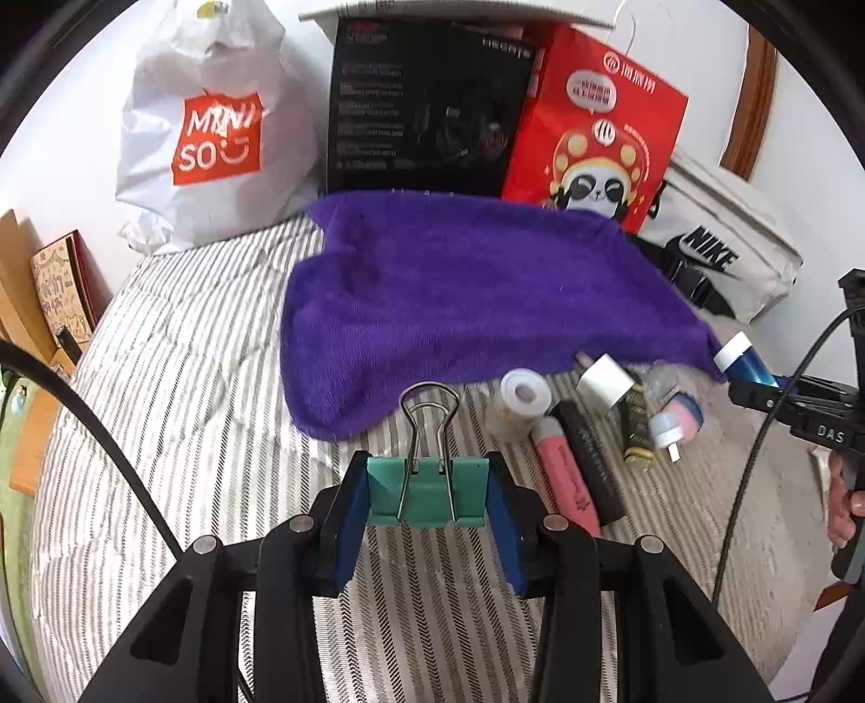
measured depth of the tape roll @ (524, 396) = 0.173 m
the tape roll @ (524, 396) width estimate = 0.025 m
est. length of the tape roll @ (524, 396) = 0.041 m
the white Miniso bag @ (217, 143) camera depth = 0.182 m
foreground pick, the teal binder clip @ (416, 491) vs the purple towel @ (452, 289) = the teal binder clip
